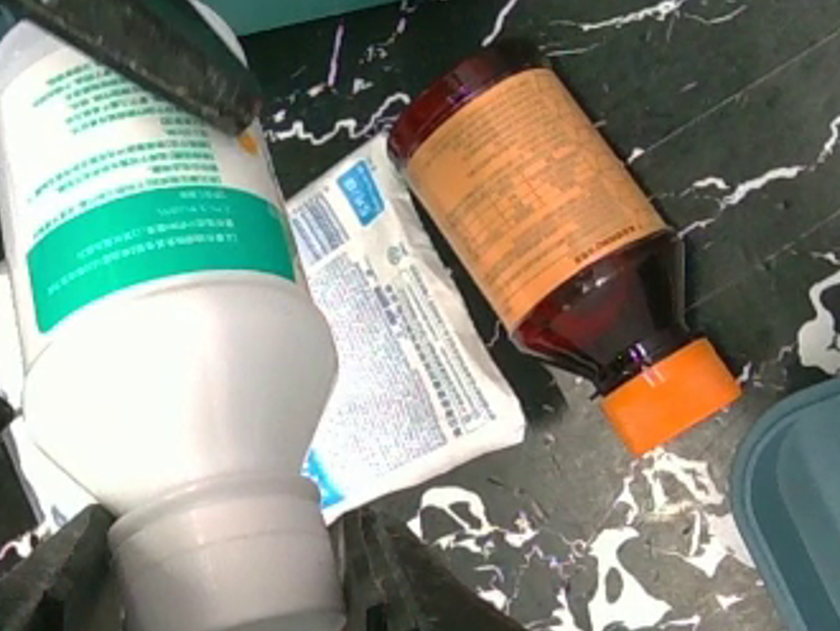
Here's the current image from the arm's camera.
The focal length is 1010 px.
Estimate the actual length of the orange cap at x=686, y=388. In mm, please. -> approximately 27 mm
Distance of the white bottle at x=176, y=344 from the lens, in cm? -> approximately 13 cm
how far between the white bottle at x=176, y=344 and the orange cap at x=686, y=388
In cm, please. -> approximately 14 cm
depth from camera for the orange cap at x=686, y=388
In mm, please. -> approximately 218 mm
